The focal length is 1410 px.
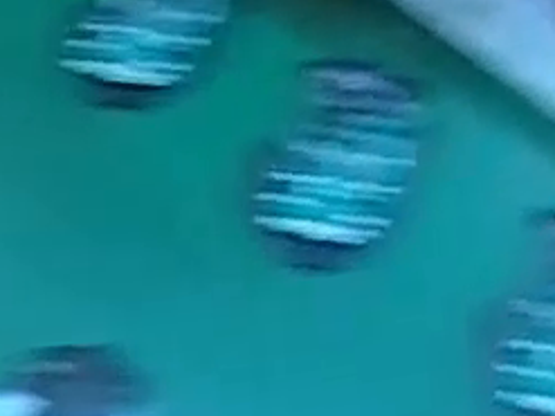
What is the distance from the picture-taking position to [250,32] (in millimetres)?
736

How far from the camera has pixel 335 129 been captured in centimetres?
67.8

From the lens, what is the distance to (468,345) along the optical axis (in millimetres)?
626

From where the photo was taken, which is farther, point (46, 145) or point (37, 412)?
point (46, 145)

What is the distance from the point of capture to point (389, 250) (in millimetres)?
654

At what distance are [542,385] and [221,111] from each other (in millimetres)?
211

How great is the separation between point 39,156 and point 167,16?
0.107 m

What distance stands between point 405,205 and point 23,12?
23.0 cm

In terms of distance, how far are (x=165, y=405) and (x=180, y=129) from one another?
14.2 centimetres

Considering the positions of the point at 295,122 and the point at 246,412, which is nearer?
the point at 246,412

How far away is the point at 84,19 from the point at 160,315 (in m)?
0.177

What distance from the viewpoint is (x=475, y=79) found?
72.9 cm

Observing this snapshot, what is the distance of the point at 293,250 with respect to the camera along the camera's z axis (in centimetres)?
66.1

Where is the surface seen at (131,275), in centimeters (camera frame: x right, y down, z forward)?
(-6.8, 3.1, 66.0)

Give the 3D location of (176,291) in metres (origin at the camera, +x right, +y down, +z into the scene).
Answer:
(-0.047, 0.038, 0.656)

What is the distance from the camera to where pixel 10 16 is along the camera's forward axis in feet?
2.413

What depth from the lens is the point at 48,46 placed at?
28.49 inches

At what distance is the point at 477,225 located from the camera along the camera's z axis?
25.96 inches

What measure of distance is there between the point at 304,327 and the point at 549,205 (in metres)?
0.131

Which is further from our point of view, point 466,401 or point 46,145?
point 46,145

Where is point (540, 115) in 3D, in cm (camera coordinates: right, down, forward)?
(13.4, -4.7, 71.1)
